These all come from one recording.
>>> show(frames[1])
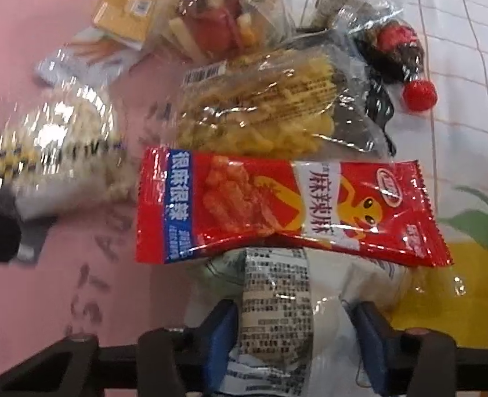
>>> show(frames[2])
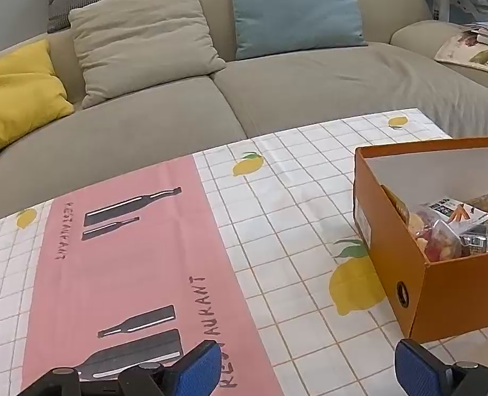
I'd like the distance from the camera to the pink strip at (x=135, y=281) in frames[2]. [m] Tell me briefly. Depth: 0.497 metres.
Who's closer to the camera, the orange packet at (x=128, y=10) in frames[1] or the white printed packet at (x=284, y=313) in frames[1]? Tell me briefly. It looks like the white printed packet is nearer.
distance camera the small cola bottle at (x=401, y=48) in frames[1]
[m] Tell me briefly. Somewhere near 0.266 metres.
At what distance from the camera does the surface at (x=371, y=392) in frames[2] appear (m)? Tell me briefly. Maybe 0.320 metres.
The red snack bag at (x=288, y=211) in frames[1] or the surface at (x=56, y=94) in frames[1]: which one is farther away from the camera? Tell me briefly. The surface at (x=56, y=94) in frames[1] is the farther one.
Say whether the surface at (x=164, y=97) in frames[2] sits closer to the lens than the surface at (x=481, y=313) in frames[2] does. no
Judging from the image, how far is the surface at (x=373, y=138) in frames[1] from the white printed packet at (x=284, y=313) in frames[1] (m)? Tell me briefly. Roughly 0.120 metres in a straight line.
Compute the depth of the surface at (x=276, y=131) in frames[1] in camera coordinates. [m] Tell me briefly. It's about 0.203 metres away.
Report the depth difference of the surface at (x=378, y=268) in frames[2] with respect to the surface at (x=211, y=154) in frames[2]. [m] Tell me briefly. I'd say -0.319 metres.
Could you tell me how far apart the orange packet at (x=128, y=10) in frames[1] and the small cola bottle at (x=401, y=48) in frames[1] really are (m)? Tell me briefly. My estimate is 0.182 metres.
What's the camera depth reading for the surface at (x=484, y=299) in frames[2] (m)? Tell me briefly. About 0.321 metres.
